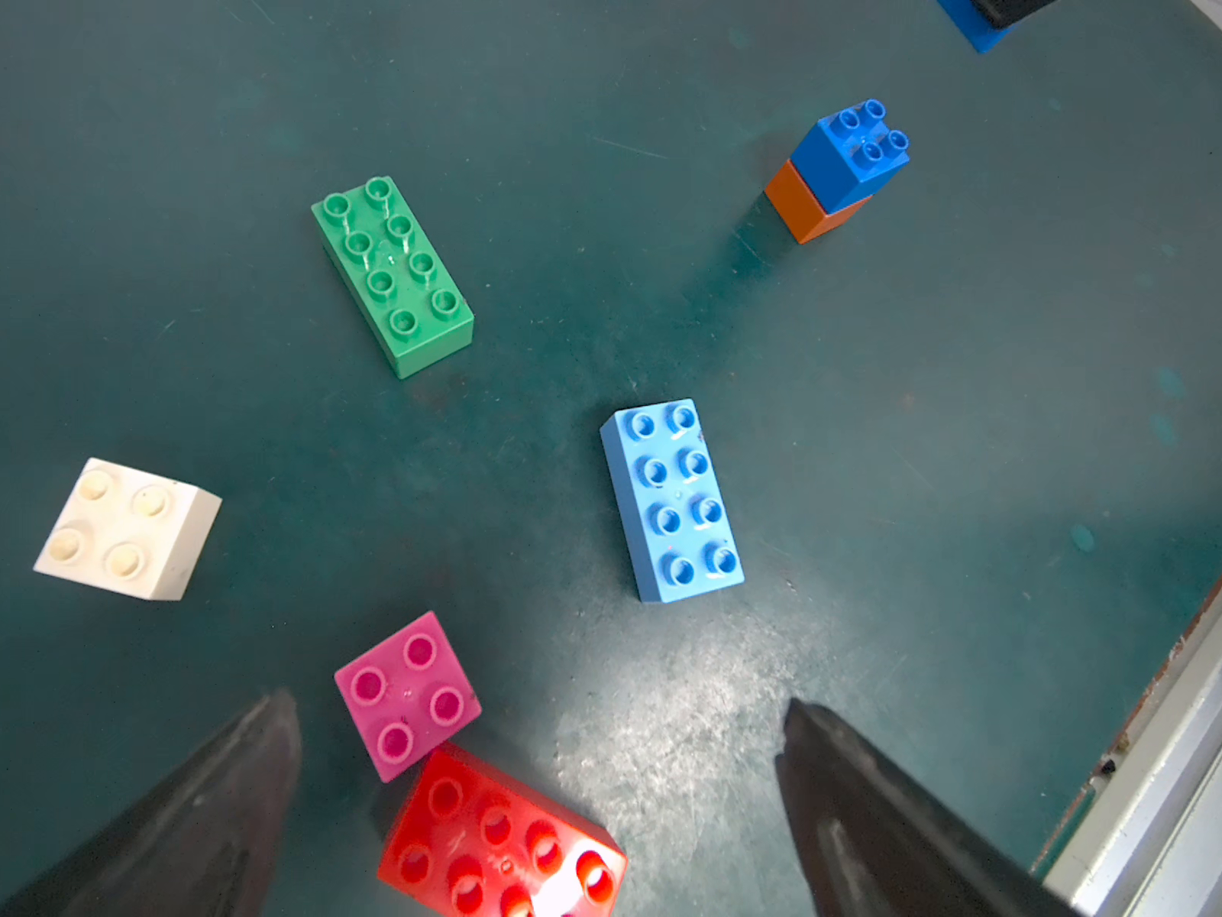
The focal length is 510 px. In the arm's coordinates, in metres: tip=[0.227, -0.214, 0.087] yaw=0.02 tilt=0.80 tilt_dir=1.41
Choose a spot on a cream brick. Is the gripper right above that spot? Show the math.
Cream brick: at (128, 527)
Going straight down, the gripper lands at: (500, 689)
Offset right in the image ≈ -0.108 m
Offset up in the image ≈ 0.043 m
Image right, in the arm's axes = (cos(yaw), sin(yaw)) = (cos(0.02), sin(0.02)) = (1.000, 0.020)
Image up, in the arm's axes = (-sin(yaw), cos(yaw)) = (-0.020, 1.000)
Move = offset right × image right + offset up × image up = -0.108 × (1.000, 0.020) + 0.043 × (-0.020, 1.000) = (-0.109, 0.041) m
Target = tip + move = (0.227, -0.214) + (-0.109, 0.041) = (0.118, -0.173) m
Length of the move = √((-0.109)² + 0.041²) = 0.116 m
Lined up (within 0.02 m)? 0.116 ≥ 0.02, so no
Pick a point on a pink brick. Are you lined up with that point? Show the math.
Pink brick: at (408, 695)
Going straight down, the gripper lands at: (500, 689)
Offset right in the image ≈ -0.028 m
Offset up in the image ≈ 0.001 m
Image right, in the arm's axes = (cos(yaw), sin(yaw)) = (cos(0.02), sin(0.02)) = (1.000, 0.020)
Image up, in the arm's axes = (-sin(yaw), cos(yaw)) = (-0.020, 1.000)
Move = offset right × image right + offset up × image up = -0.028 × (1.000, 0.020) + 0.001 × (-0.020, 1.000) = (-0.028, 0.000) m
Target = tip + move = (0.227, -0.214) + (-0.028, 0.000) = (0.199, -0.214) m
Length of the move = √((-0.028)² + 0.000²) = 0.028 m
Lined up (within 0.02 m)? 0.028 ≥ 0.02, so no
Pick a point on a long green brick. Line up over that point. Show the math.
Long green brick: at (395, 275)
Going straight down, the gripper lands at: (500, 689)
Offset right in the image ≈ -0.041 m
Offset up in the image ≈ 0.126 m
Image right, in the arm's axes = (cos(yaw), sin(yaw)) = (cos(0.02), sin(0.02)) = (1.000, 0.020)
Image up, in the arm's axes = (-sin(yaw), cos(yaw)) = (-0.020, 1.000)
Move = offset right × image right + offset up × image up = -0.041 × (1.000, 0.020) + 0.126 × (-0.020, 1.000) = (-0.044, 0.125) m
Target = tip + move = (0.227, -0.214) + (-0.044, 0.125) = (0.183, -0.089) m
Length of the move = √((-0.044)² + 0.125²) = 0.133 m
Lined up already (within 0.02 m)? 0.133 ≥ 0.02, so no
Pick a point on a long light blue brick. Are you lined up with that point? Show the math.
Long light blue brick: at (671, 499)
Going straight down, the gripper lands at: (500, 689)
Offset right in the image ≈ 0.055 m
Offset up in the image ≈ 0.056 m
Image right, in the arm's axes = (cos(yaw), sin(yaw)) = (cos(0.02), sin(0.02)) = (1.000, 0.020)
Image up, in the arm's axes = (-sin(yaw), cos(yaw)) = (-0.020, 1.000)
Move = offset right × image right + offset up × image up = 0.055 × (1.000, 0.020) + 0.056 × (-0.020, 1.000) = (0.054, 0.057) m
Target = tip + move = (0.227, -0.214) + (0.054, 0.057) = (0.281, -0.157) m
Length of the move = √(0.054² + 0.057²) = 0.079 m
Lined up (within 0.02 m)? 0.079 ≥ 0.02, so no
